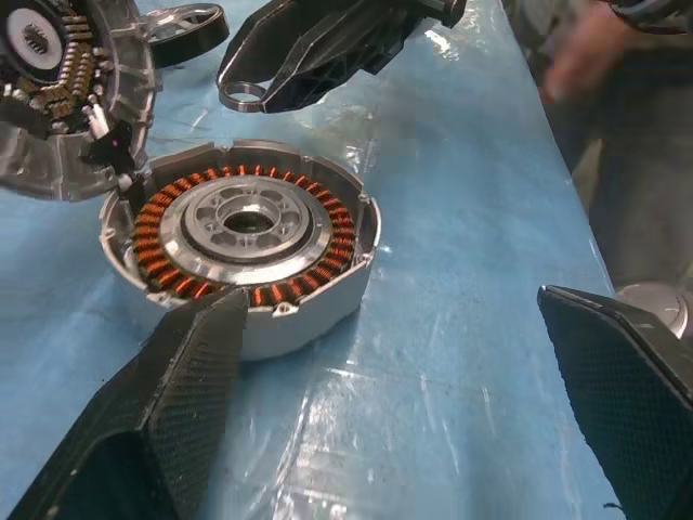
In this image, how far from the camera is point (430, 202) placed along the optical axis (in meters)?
0.232

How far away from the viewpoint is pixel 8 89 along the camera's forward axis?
115 mm

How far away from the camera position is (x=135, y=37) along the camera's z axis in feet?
0.495

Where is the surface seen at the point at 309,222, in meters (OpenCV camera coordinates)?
(-0.014, -0.015, 0.156)

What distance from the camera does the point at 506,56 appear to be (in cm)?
44.8

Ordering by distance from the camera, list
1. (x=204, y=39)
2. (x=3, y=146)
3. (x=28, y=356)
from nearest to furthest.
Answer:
(x=3, y=146), (x=28, y=356), (x=204, y=39)

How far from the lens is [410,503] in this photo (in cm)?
12.1

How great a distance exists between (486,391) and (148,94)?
167 millimetres

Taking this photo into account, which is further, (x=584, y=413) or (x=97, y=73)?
(x=97, y=73)

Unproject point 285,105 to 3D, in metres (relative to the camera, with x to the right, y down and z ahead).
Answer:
(-0.026, -0.065, 0.176)

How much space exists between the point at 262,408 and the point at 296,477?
0.024 meters

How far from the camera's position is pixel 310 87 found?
6.85 inches

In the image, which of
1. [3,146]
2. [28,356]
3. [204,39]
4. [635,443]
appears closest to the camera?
[635,443]

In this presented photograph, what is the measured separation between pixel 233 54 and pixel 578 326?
0.514 ft

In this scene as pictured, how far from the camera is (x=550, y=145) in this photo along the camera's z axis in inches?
12.14

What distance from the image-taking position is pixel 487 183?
25.5 cm

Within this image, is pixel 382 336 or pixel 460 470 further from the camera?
pixel 382 336

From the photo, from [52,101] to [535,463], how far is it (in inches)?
7.39

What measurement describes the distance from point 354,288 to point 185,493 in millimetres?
86

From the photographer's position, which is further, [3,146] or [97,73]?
[97,73]

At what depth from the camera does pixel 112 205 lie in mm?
142

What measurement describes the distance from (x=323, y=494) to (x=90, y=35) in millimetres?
161

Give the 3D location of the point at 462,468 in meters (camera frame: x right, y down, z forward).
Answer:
(0.036, 0.064, 0.131)
